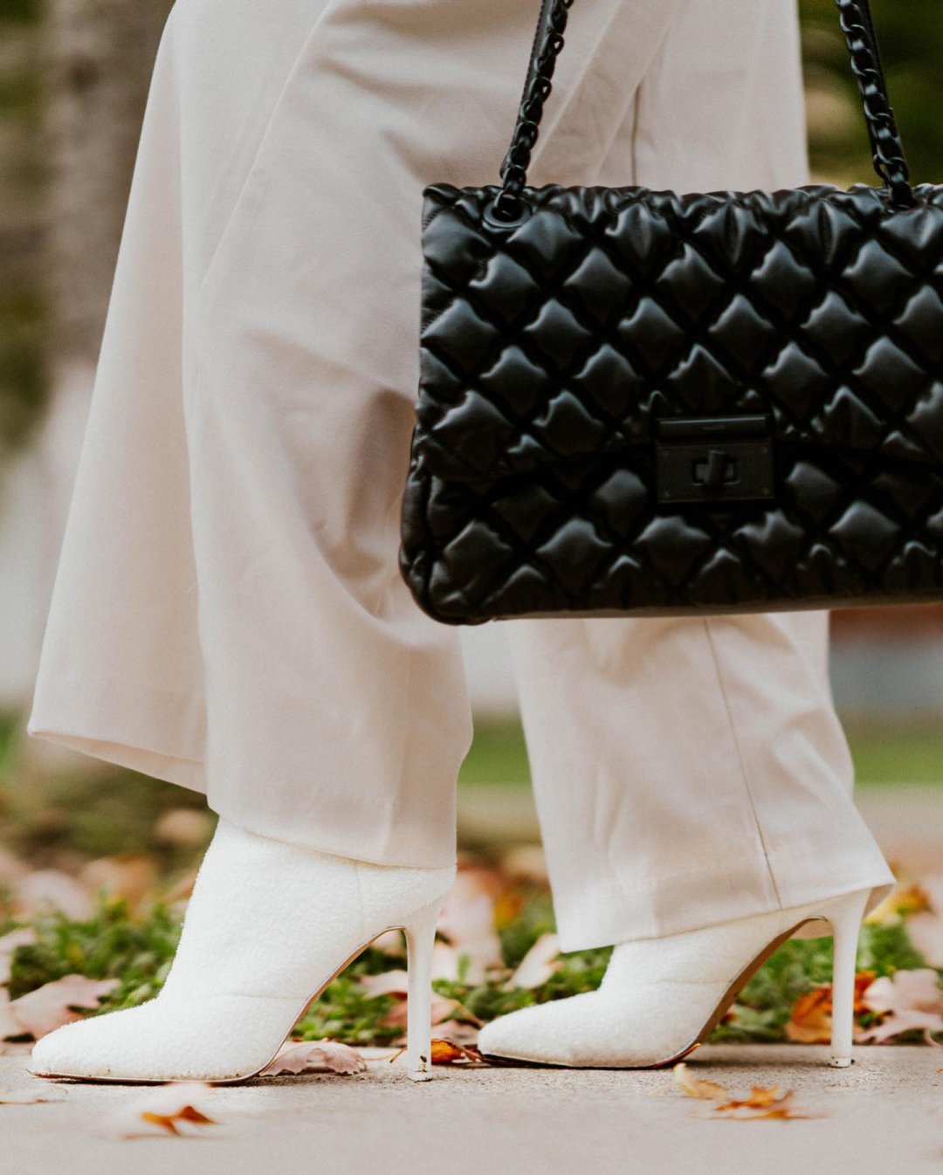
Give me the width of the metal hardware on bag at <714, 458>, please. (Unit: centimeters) Around 6.2 centimetres across.
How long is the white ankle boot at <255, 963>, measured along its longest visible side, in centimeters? 25.4 centimetres.
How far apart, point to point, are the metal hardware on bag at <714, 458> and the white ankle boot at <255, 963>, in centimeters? That's roughly 36.9 centimetres.
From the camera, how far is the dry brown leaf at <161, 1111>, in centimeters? Roughly 106.9 centimetres.
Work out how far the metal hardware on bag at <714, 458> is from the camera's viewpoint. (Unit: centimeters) The metal hardware on bag at <714, 458> sits about 112.9 centimetres away.
